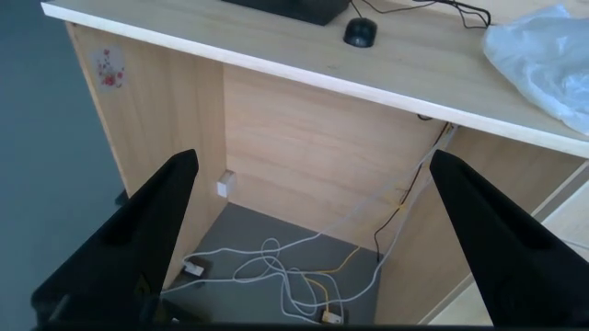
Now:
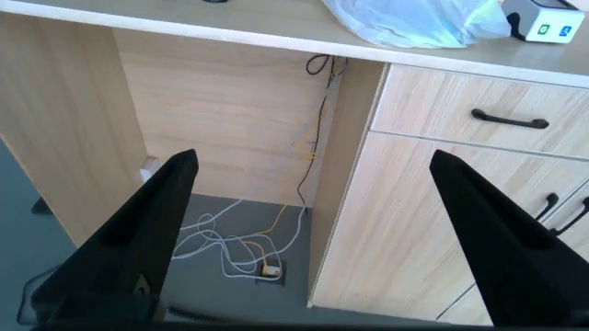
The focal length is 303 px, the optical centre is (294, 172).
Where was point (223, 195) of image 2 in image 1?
[290, 221]
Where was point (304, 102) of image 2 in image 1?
[406, 147]
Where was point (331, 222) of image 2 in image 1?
[432, 302]
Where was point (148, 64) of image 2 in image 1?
[250, 84]
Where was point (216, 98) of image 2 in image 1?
[311, 128]
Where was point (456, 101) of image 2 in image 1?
out of view
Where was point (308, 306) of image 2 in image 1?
out of view
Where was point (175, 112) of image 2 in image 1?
[264, 134]
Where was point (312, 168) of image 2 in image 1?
[395, 215]
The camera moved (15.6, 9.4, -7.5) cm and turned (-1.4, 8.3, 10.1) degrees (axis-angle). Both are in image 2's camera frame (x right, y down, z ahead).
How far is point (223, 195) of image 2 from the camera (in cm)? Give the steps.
Match in image 1: (290, 221)
Lens distortion: small
With the camera's turn undone = (290, 221) rotated by (1.4, -8.3, -10.1) degrees = (254, 218)
Parallax in x = 254 - 223 = 31 px
Pixels from centre = 254 - 294 = -40 px
Depth = (focal length × move right - pixels from centre × move ahead) / parallax = (303 × 15.6 - (-40) × (-7.5)) / 31 = (4726.8 - 300) / 31 = 4426.8 / 31 = 142.8 cm
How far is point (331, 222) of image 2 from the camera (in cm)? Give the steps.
Match in image 1: (432, 302)
Lens distortion: small
With the camera's turn undone = (432, 302) rotated by (1.4, -8.3, -10.1) degrees = (399, 266)
Parallax in x = 399 - 331 = 68 px
Pixels from centre = 399 - 294 = 105 px
Depth = (focal length × move right - pixels from centre × move ahead) / parallax = (303 × 15.6 - 105 × (-7.5)) / 68 = (4726.8 - (-787.5)) / 68 = 5514.3 / 68 = 81.1 cm
